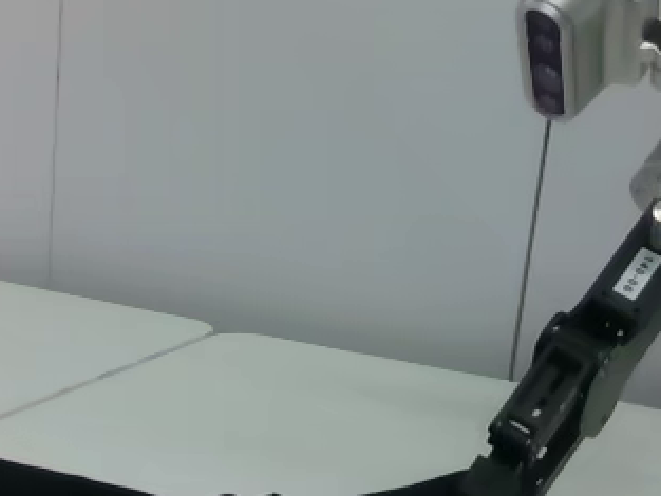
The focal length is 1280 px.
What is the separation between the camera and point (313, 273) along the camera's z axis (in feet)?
3.003

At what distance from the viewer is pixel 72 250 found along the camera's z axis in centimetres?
97.3

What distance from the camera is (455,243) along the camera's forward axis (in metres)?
0.881

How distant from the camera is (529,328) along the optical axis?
87.3 cm

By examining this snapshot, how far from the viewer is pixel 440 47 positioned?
2.838 ft

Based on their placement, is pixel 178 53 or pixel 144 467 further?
pixel 178 53

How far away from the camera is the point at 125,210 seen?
954 millimetres

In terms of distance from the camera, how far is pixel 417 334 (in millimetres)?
898

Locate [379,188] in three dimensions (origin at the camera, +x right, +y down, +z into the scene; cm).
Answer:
(3.3, -4.0, 89.1)

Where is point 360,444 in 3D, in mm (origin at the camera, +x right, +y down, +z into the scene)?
(16, 106, 693)

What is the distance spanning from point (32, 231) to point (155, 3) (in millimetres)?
199

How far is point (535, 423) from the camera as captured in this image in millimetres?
501

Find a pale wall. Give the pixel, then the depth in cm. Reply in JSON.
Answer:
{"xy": [199, 51], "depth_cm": 91.7}

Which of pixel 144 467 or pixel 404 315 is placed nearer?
pixel 144 467

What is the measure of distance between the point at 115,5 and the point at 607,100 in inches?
13.77

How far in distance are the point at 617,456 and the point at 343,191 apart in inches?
10.98

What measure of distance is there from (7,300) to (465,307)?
1.082 ft
